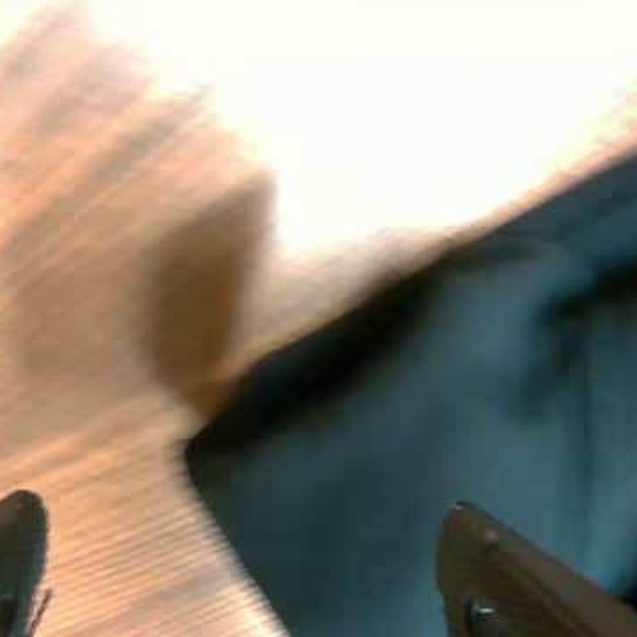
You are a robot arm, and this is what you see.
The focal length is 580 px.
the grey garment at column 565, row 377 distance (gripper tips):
14 centimetres
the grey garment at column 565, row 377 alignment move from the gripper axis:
right: 10 centimetres, down: 3 centimetres
